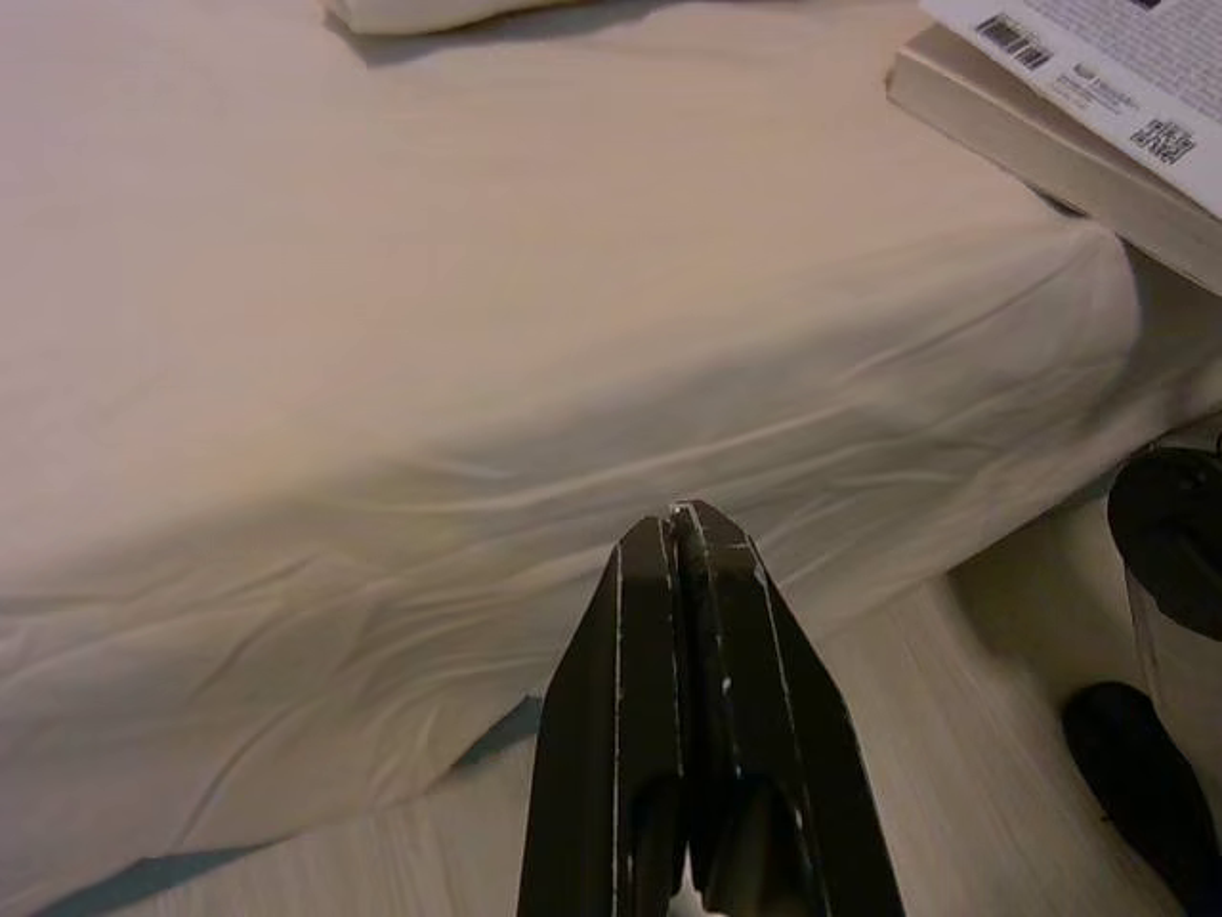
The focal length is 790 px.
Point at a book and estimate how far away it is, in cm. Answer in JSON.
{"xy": [944, 81], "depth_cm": 26.7}
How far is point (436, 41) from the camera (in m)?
0.28
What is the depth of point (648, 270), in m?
0.24
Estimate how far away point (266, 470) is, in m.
0.21
